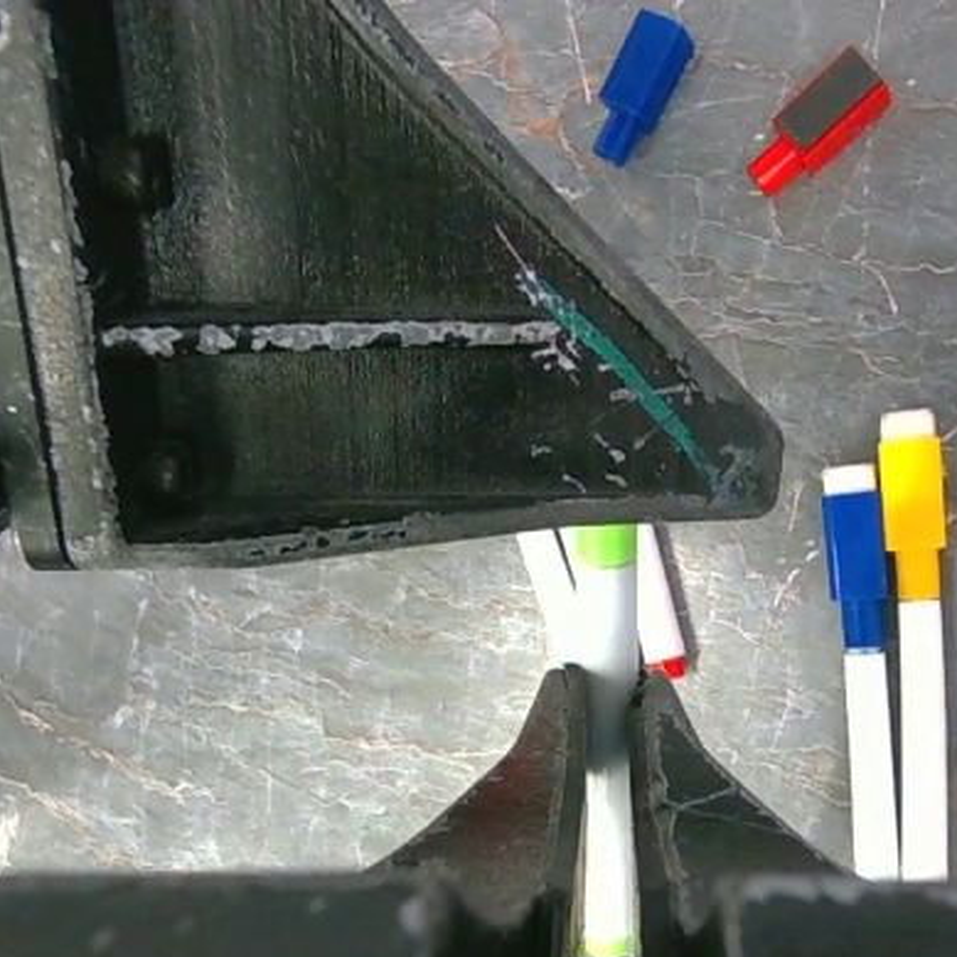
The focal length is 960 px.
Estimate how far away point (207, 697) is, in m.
0.289
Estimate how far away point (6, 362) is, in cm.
8.8
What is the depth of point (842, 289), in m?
0.221
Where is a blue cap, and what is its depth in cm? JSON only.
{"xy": [655, 55], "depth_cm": 22.3}
